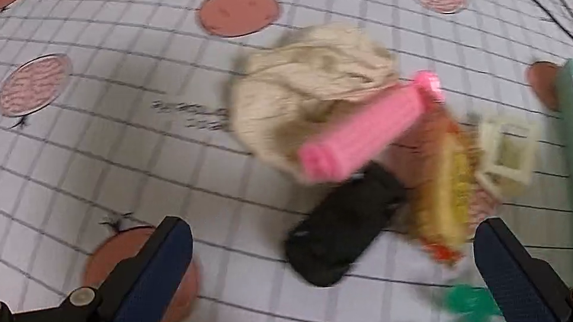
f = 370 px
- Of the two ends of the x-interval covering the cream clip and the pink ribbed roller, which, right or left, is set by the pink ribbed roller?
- left
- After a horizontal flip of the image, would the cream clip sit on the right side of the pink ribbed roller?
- no
